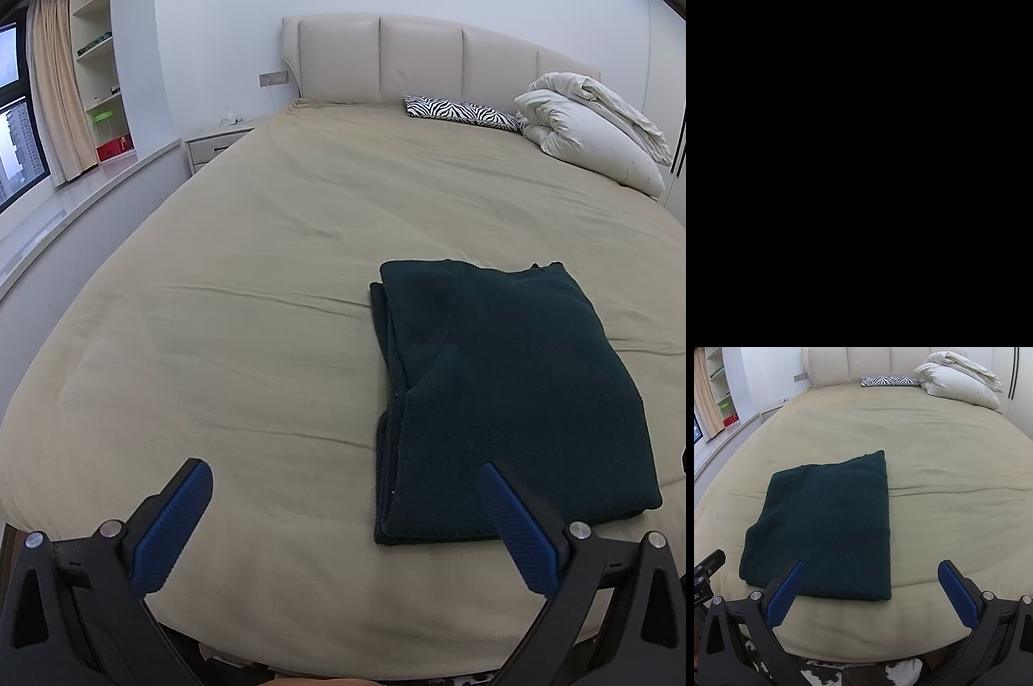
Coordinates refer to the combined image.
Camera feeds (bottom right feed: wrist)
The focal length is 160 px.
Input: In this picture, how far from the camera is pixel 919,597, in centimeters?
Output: 19.5 centimeters
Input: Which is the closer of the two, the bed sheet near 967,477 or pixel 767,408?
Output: The bed sheet near 967,477
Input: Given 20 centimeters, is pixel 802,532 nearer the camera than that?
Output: No
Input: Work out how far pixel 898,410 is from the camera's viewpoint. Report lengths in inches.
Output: 23.8 inches
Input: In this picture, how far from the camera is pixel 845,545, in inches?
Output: 9.3 inches
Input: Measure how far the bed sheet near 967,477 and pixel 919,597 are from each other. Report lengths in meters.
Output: 0.297 meters
